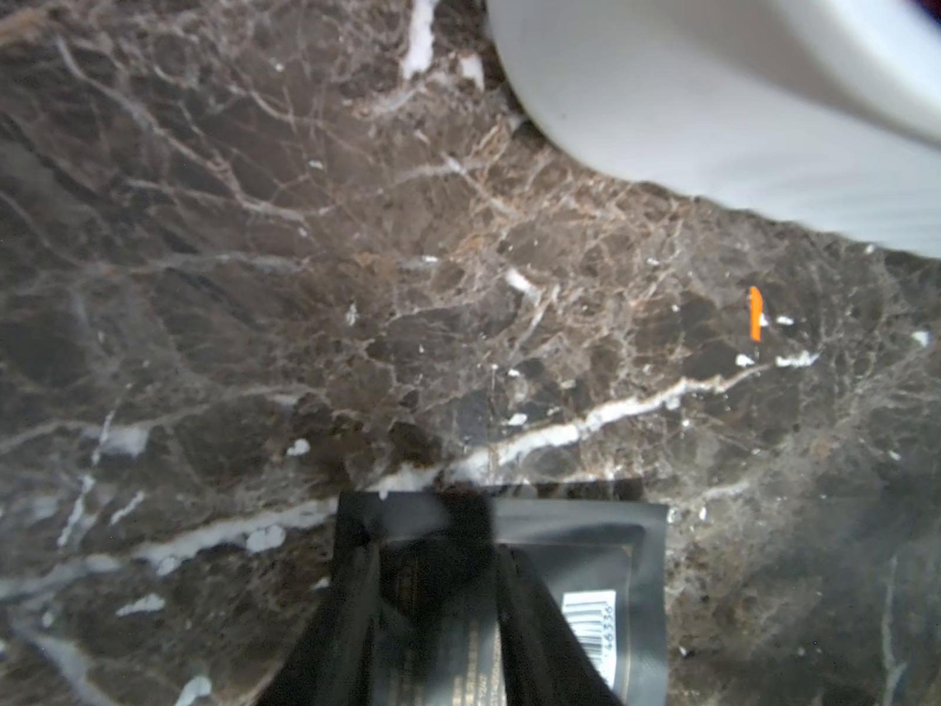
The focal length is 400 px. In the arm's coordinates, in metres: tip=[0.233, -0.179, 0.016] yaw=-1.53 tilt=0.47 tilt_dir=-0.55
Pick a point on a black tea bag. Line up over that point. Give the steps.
Black tea bag: at (603, 550)
Going straight down, the gripper lands at: (435, 561)
Gap right in the image ≈ 0.046 m
Gap up in the image ≈ -0.004 m
Image right, in the arm's axes = (cos(yaw), sin(yaw)) = (cos(-1.53), sin(-1.53)) = (0.041, -0.999)
Image up, in the arm's axes = (-sin(yaw), cos(yaw)) = (0.999, 0.041)
Move = gap right × image right + gap up × image up = 0.046 × (0.041, -0.999) + (-0.004) × (0.999, 0.041) = (-0.002, -0.046) m
Target = tip + move = (0.233, -0.179) + (-0.002, -0.046) = (0.231, -0.225) m
Length of the move = √((-0.002)² + (-0.046)²) = 0.046 m
Lined up before the move (within 0.02 m)? 0.046 ≥ 0.02, so no
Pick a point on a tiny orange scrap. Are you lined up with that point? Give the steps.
Tiny orange scrap: at (756, 311)
Going straight down, the gripper lands at: (435, 561)
Gap right in the image ≈ 0.099 m
Gap up in the image ≈ 0.057 m
Image right, in the arm's axes = (cos(yaw), sin(yaw)) = (cos(-1.53), sin(-1.53)) = (0.041, -0.999)
Image up, in the arm's axes = (-sin(yaw), cos(yaw)) = (0.999, 0.041)
Move = gap right × image right + gap up × image up = 0.099 × (0.041, -0.999) + 0.057 × (0.999, 0.041) = (0.061, -0.097) m
Target = tip + move = (0.233, -0.179) + (0.061, -0.097) = (0.294, -0.276) m
Length of the move = √(0.061² + (-0.097)²) = 0.115 m
Lined up (within 0.02 m)? 0.115 ≥ 0.02, so no
